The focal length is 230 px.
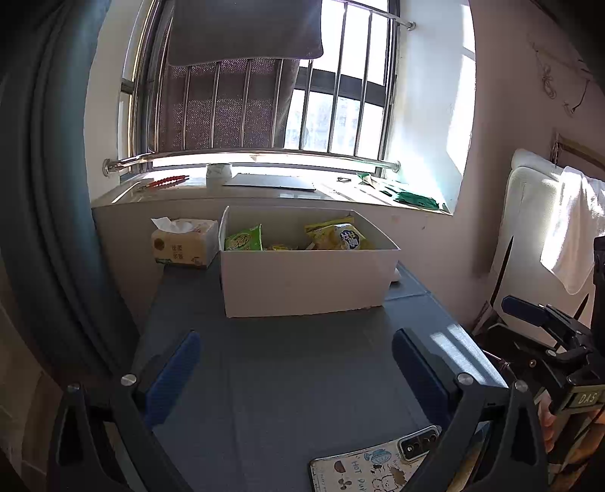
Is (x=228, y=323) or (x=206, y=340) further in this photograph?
(x=228, y=323)

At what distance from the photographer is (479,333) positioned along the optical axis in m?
1.133

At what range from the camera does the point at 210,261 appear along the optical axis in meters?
0.484

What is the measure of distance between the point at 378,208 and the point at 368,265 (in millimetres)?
335

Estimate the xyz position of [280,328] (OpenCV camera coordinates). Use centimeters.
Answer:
(-2.8, 10.2, 35.0)

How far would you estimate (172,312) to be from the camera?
0.345m

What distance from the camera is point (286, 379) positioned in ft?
0.887

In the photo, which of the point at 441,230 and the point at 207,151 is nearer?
the point at 441,230

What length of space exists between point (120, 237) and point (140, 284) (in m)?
0.159

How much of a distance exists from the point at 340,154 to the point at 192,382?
995mm

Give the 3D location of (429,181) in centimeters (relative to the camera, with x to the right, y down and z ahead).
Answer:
(54.0, -33.0, 80.5)

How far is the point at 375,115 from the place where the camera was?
938 millimetres

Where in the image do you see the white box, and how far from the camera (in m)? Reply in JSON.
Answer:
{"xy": [303, 280], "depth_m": 0.344}

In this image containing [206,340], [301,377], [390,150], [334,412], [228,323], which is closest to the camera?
[334,412]

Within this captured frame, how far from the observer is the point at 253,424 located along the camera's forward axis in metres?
0.212

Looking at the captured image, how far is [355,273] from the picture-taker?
14.12 inches

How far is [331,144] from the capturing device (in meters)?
0.919

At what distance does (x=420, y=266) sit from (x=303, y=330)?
2.049ft
